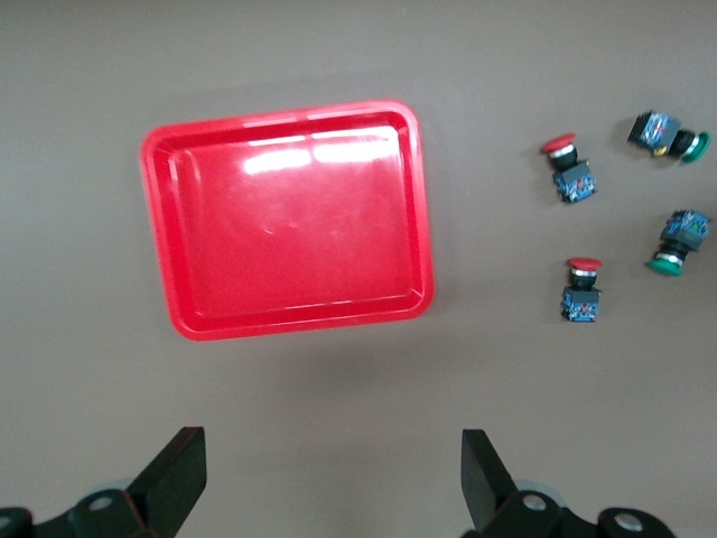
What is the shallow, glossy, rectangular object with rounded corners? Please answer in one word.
Tray

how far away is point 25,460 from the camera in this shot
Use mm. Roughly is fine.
About 599mm.

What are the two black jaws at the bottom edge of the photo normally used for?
They are used to grip and hold objects.

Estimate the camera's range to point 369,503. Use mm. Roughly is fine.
About 605mm.

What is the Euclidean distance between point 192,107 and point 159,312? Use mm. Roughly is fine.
About 263mm.

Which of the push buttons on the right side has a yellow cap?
None; the caps are red or green.

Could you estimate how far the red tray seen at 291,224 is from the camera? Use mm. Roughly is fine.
About 548mm.

